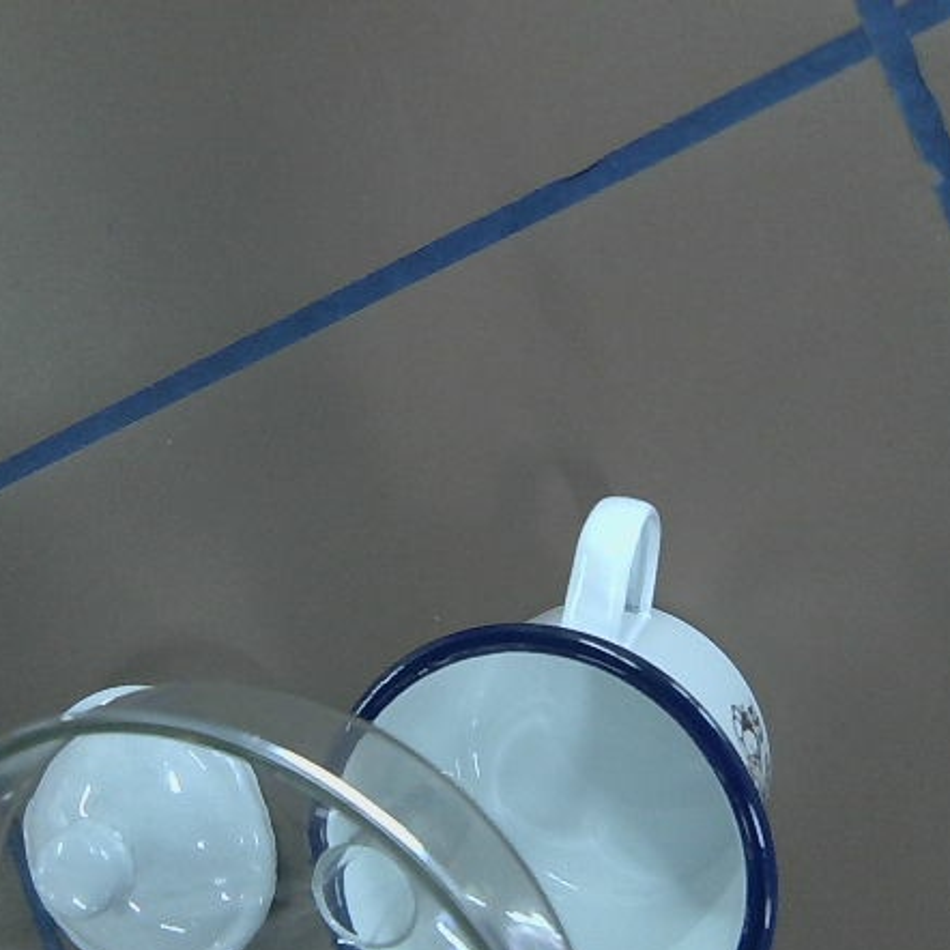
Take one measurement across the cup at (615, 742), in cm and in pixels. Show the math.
Actual span ≈ 8.5 cm
Opposite edges: (515, 623), (772, 929)
Span in pixels = sqrt((772 - 515)^2 + (929 - 623)^2) = 400 px
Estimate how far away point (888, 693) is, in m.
0.29
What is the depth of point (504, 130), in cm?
32.1
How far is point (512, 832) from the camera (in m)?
0.31
